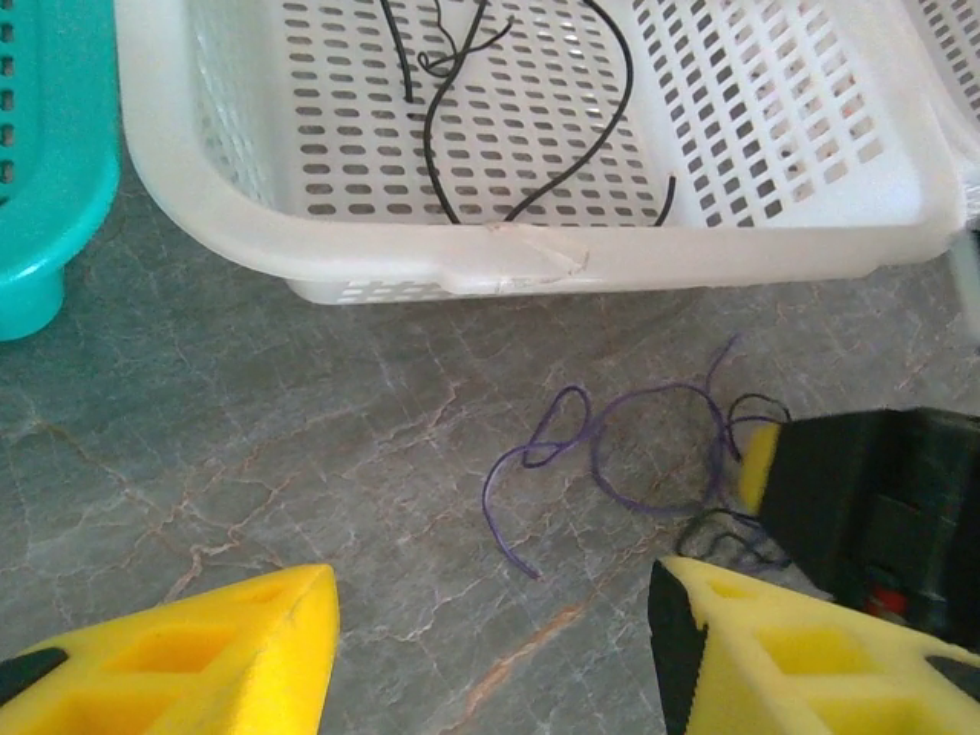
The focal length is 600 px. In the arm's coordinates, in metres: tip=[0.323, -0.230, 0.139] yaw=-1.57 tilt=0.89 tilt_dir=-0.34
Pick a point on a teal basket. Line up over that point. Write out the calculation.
Teal basket: pixel (58, 95)
Where the gripper would land: (357, 600)
Gap right in the image ≈ -0.082 m
Gap up in the image ≈ 0.091 m
Image right, in the arm's axes = (cos(yaw), sin(yaw)) = (cos(-1.57), sin(-1.57)) = (0.001, -1.000)
Image up, in the arm's axes = (-sin(yaw), cos(yaw)) = (1.000, 0.001)
Move = gap right · image right + gap up · image up = -0.082 · (0.001, -1.000) + 0.091 · (1.000, 0.001) = (0.091, 0.082) m
New position = tip + move = (0.323, -0.230) + (0.091, 0.082) = (0.414, -0.148) m
Length of the move = √(0.091² + 0.082²) = 0.122 m
Lined up before moving (within 0.02 m)? 0.122 ≥ 0.02, so no
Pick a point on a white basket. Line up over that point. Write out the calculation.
White basket: pixel (273, 133)
Where the gripper would land: (357, 600)
Gap right in the image ≈ -0.047 m
Gap up in the image ≈ 0.172 m
Image right, in the arm's axes = (cos(yaw), sin(yaw)) = (cos(-1.57), sin(-1.57)) = (0.001, -1.000)
Image up, in the arm's axes = (-sin(yaw), cos(yaw)) = (1.000, 0.001)
Move = gap right · image right + gap up · image up = -0.047 · (0.001, -1.000) + 0.172 · (1.000, 0.001) = (0.172, 0.047) m
New position = tip + move = (0.323, -0.230) + (0.172, 0.047) = (0.495, -0.183) m
Length of the move = √(0.172² + 0.047²) = 0.178 m
Lined up before moving (within 0.02 m)? 0.178 ≥ 0.02, so no
